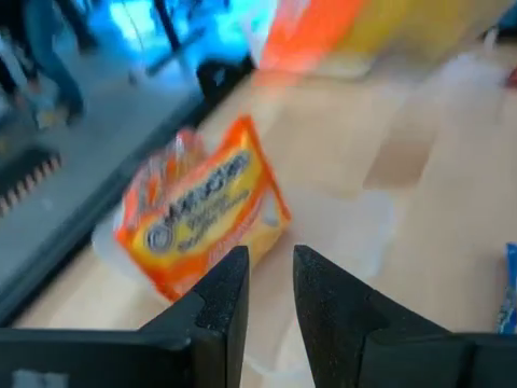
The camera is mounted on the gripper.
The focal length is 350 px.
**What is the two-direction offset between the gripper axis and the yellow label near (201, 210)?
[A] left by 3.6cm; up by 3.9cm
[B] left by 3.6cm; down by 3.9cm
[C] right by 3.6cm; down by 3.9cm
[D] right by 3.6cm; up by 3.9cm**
[B]

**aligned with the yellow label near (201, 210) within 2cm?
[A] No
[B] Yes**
[A]

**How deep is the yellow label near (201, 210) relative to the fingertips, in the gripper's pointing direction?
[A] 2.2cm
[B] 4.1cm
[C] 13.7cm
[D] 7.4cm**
[C]

